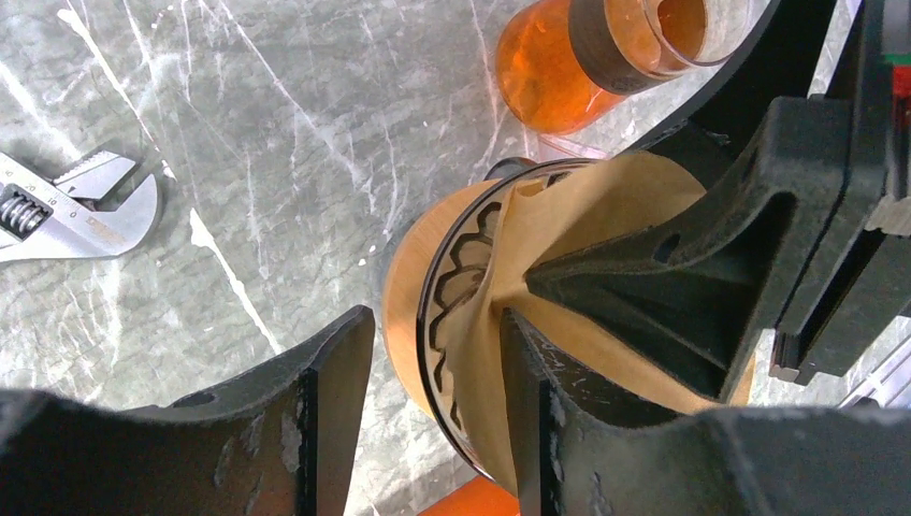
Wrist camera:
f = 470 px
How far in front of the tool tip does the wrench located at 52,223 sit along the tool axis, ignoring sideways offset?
2.8 inches along the approach axis.
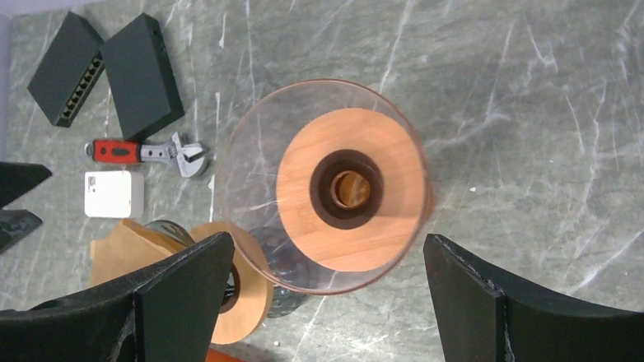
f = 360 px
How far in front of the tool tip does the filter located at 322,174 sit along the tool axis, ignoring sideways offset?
4.2 inches along the approach axis.
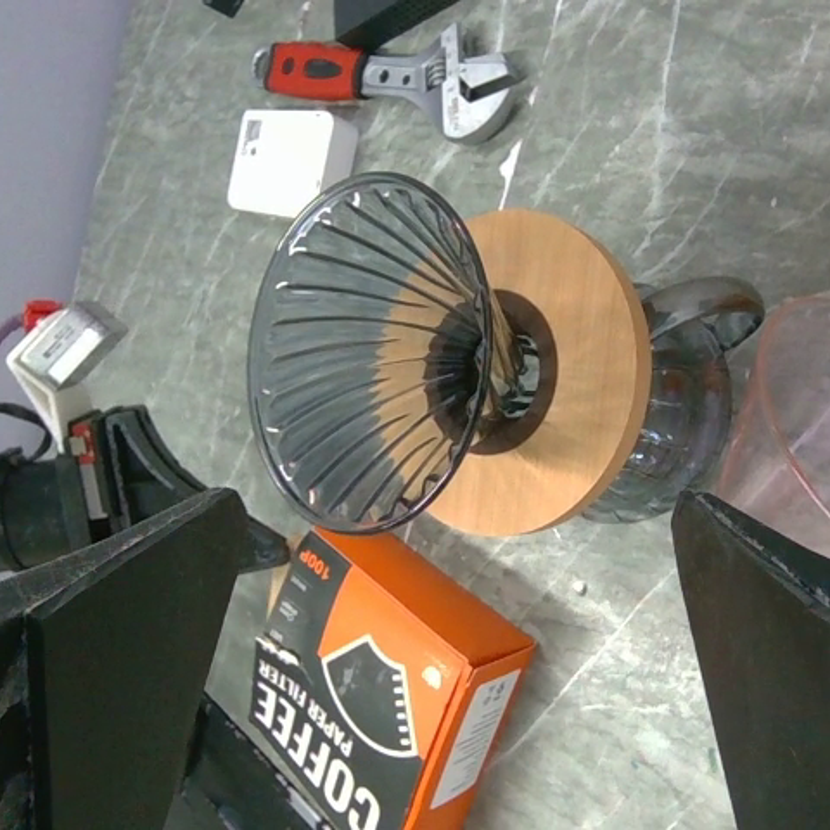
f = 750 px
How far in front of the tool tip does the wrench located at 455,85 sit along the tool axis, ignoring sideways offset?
12.8 inches along the approach axis.
